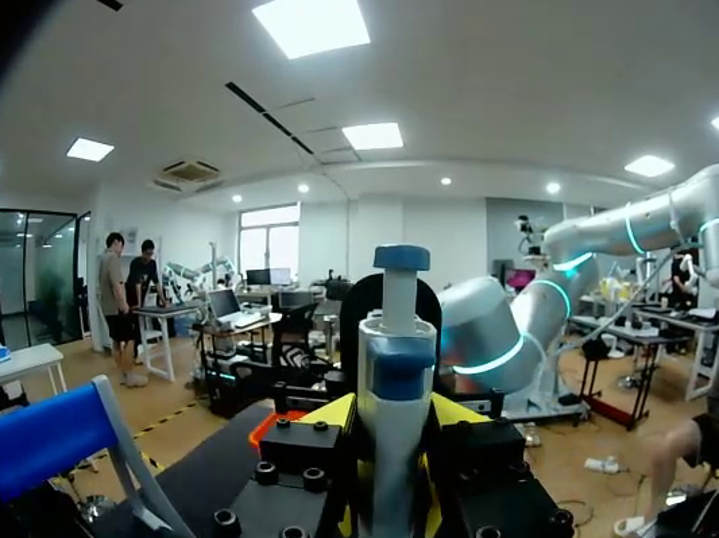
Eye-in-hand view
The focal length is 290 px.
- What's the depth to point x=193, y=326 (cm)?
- 183.2 cm.
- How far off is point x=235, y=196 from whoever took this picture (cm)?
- 487.7 cm.
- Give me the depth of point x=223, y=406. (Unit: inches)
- 80.5 in.
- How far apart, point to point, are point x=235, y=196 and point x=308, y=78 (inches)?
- 139.2 in.
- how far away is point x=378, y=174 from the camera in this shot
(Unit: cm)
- 411.6 cm.
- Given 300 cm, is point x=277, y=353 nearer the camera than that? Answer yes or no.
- Yes.
